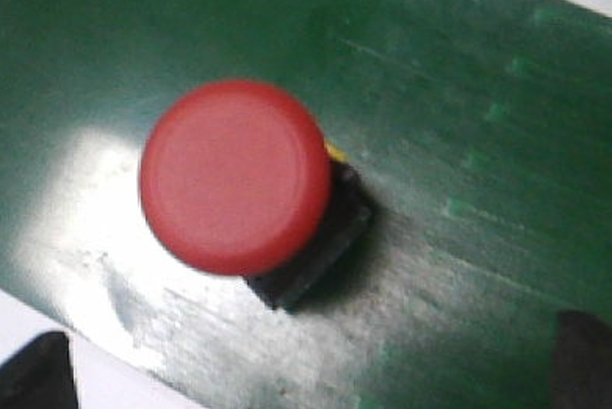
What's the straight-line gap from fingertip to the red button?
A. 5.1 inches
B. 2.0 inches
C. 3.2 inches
B.
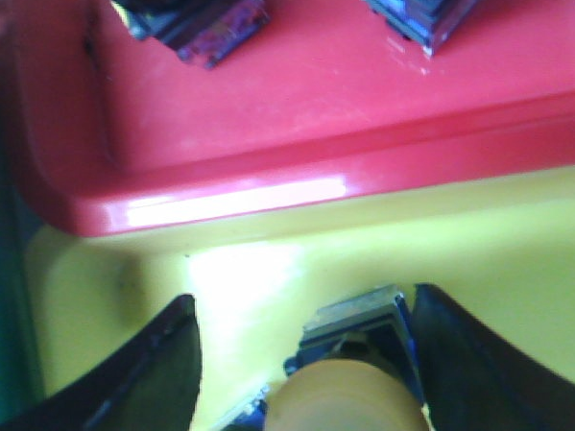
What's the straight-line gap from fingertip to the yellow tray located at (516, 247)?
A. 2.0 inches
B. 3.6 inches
B.
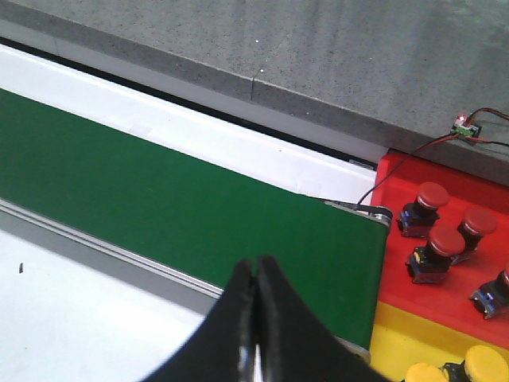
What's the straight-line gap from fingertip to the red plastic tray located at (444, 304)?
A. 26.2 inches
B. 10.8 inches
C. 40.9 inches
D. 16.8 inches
D.
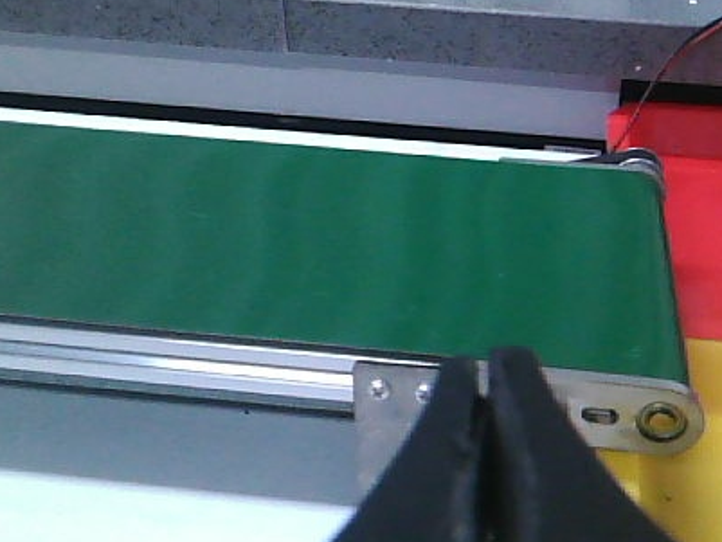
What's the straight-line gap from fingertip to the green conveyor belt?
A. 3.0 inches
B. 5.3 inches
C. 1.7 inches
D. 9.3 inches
D.
